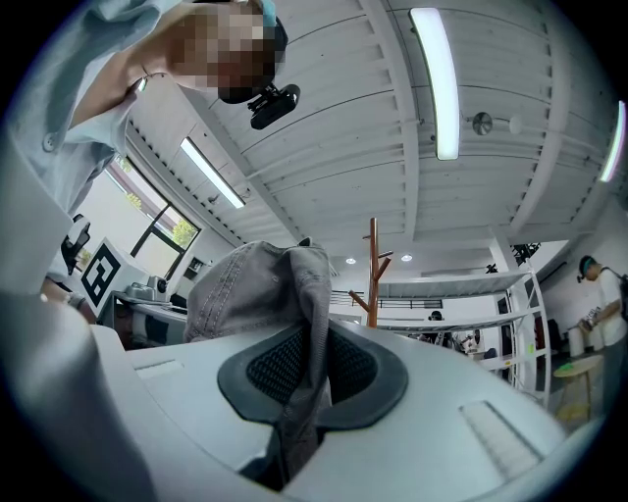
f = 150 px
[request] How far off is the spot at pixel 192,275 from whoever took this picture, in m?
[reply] 2.486 m.
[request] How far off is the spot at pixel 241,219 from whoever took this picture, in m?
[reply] 3.010 m.
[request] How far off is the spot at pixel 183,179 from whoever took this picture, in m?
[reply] 2.292 m.
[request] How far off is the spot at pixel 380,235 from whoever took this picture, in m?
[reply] 2.444 m.
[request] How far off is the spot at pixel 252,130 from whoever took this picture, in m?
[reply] 1.434 m.
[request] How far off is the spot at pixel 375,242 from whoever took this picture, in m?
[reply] 0.587 m.
